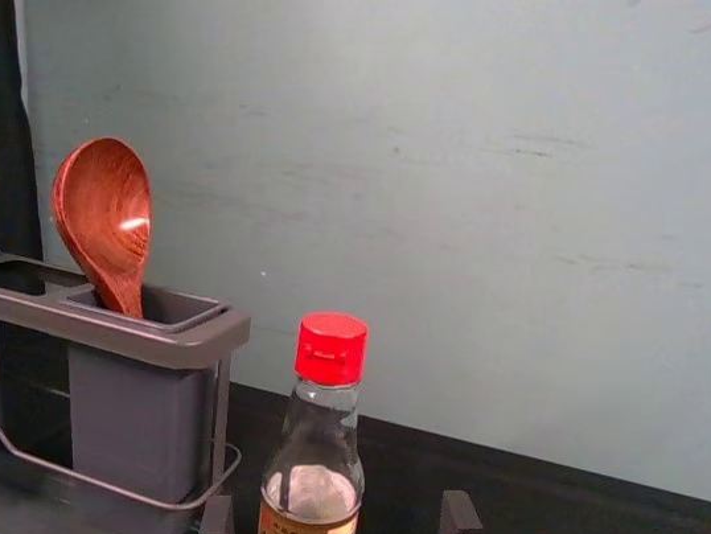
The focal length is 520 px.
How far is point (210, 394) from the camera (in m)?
0.241
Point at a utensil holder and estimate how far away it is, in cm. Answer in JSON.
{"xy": [53, 316], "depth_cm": 22.3}
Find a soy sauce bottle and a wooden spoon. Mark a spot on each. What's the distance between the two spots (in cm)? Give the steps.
Soy sauce bottle: pixel (309, 508), depth ≈ 22.7 cm
Wooden spoon: pixel (106, 204), depth ≈ 26.0 cm
Gap in the image plane ≈ 17.3 cm
Depth gap = 26.0 - 22.7 = 3.3 cm
Total distance = sqrt(gap in the image plane^2 + depth gap^2) = sqrt(17.3^2 + 3.3^2) = 17.6 cm
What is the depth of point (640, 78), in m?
0.613
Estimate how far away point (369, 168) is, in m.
0.741
